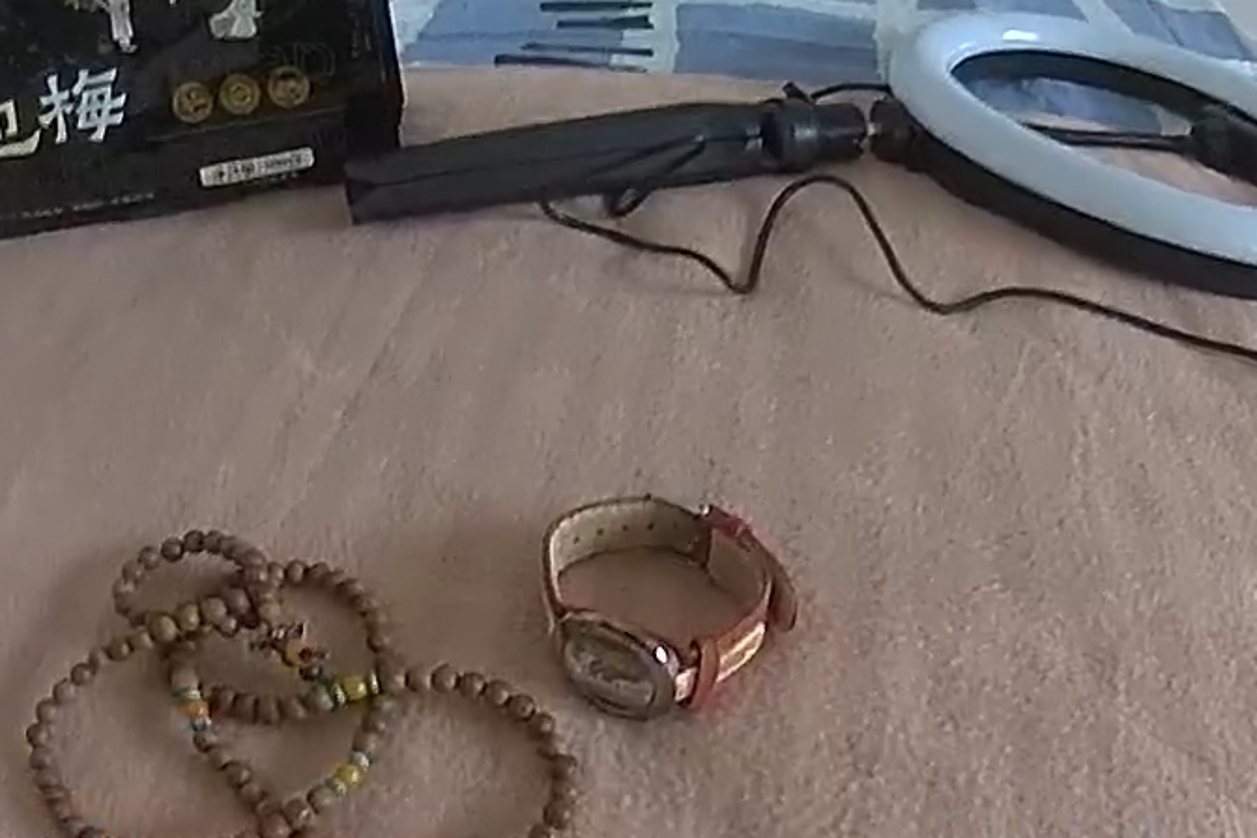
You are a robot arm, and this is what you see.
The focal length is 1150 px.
If you moved each item into the custom-cut foam slot meant for the other, which would refuse to go in, the red-strapped watch or the black snack bag near x=171, y=28?
Answer:
The black snack bag.
Is it a mistake to think the red-strapped watch is larger in real life than the black snack bag near x=171, y=28?
Answer:
Yes.
